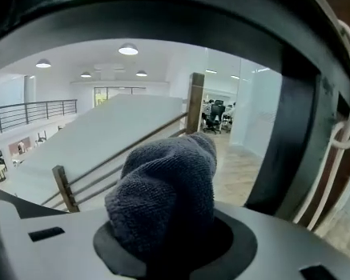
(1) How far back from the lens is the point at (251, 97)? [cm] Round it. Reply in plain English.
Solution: The camera is separated from the point at (251, 97) by 251 centimetres.
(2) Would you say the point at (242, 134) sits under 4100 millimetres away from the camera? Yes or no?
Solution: yes
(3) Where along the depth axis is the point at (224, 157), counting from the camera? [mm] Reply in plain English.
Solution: The point at (224, 157) appears at a camera distance of 2157 millimetres.
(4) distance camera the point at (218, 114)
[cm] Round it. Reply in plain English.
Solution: The estimated depth of the point at (218, 114) from the camera is 357 centimetres.
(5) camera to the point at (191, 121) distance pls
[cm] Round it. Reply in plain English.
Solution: The camera sees the point at (191, 121) at a depth of 140 centimetres.
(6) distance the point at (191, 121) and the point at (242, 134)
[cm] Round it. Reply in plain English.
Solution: The straight-line distance between the point at (191, 121) and the point at (242, 134) is 200 centimetres.
